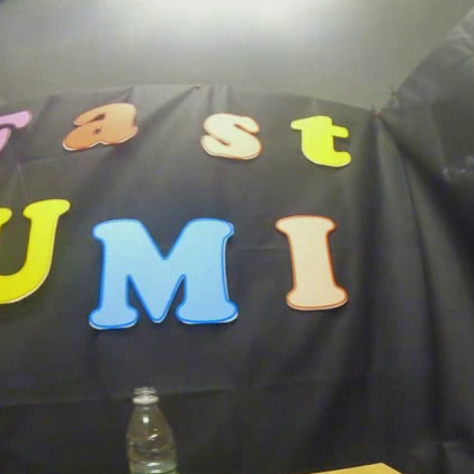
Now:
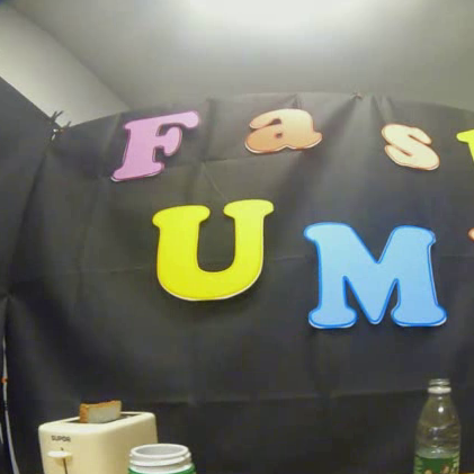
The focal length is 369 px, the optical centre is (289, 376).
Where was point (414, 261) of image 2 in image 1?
[206, 256]
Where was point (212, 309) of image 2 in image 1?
[5, 312]
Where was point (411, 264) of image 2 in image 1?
[202, 258]
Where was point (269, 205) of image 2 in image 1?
[66, 204]
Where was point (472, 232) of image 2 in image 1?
[279, 223]
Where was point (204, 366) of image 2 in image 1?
out of view
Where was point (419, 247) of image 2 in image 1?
[213, 240]
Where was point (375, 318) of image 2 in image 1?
[158, 316]
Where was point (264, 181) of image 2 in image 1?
[69, 180]
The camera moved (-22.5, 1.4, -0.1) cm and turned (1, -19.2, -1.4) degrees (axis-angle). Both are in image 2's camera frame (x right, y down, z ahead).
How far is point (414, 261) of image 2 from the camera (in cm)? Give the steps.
In image 1: (206, 256)
Lens distortion: too large to triangulate
Depth by eye ≈ 85.4 cm
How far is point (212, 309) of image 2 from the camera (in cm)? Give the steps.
In image 1: (5, 312)
Lens distortion: too large to triangulate
Depth by eye ≈ 85.4 cm
